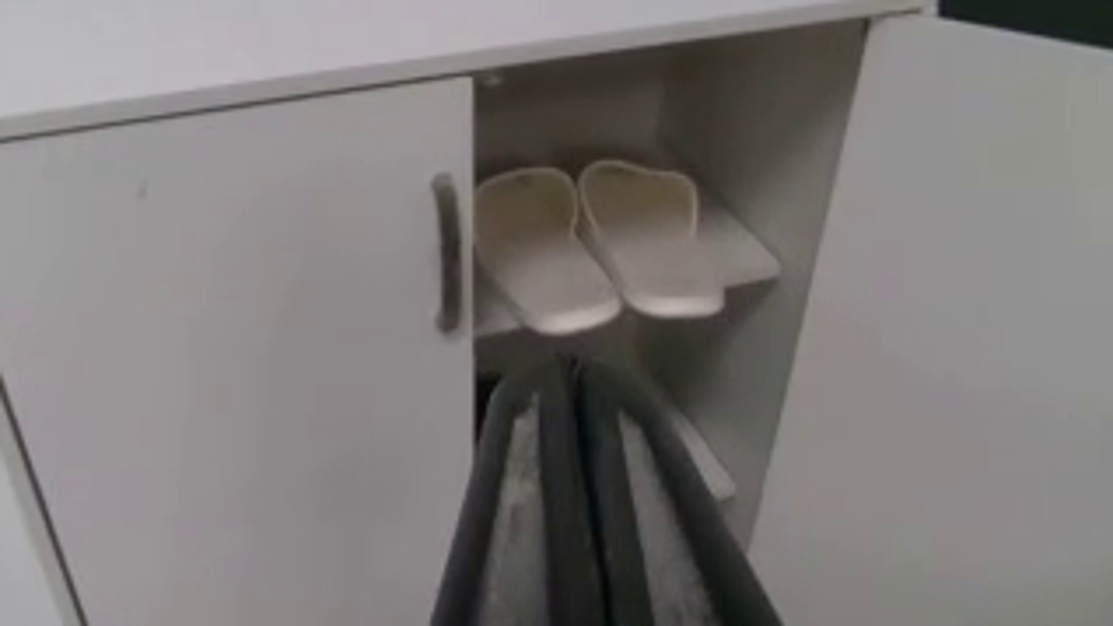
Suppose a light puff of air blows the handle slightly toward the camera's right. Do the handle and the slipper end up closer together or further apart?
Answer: closer together
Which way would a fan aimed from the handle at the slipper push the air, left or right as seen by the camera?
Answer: right
